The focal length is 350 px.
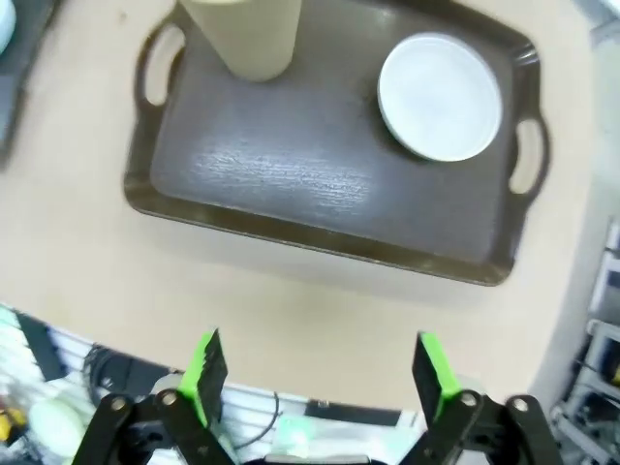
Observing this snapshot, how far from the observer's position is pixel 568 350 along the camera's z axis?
1397 mm

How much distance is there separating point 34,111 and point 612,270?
2.170 metres

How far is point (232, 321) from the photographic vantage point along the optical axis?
33.4cm

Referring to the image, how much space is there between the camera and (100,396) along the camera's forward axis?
1.541 ft

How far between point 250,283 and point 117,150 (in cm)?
18.9

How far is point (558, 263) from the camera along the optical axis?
1.169ft

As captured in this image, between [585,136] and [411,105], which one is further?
[585,136]

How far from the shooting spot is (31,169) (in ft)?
0.984

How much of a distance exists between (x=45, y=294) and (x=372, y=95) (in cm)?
41.5

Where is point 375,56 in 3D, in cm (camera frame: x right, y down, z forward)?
(6.3, -18.0, 31.1)

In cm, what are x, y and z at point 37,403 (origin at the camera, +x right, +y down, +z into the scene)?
(-47.5, 28.5, 42.8)

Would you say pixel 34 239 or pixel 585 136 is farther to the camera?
pixel 585 136

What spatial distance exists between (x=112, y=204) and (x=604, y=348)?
2028mm

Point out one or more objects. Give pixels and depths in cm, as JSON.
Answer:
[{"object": "brown tumbler", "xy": [247, 33], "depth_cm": 19.3}, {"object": "pale bluish-white bowl", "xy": [441, 95], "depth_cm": 31.0}]

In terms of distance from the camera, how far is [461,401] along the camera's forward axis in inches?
3.55

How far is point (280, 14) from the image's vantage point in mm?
184

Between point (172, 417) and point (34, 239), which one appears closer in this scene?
point (172, 417)

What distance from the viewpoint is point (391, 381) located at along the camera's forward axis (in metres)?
0.354
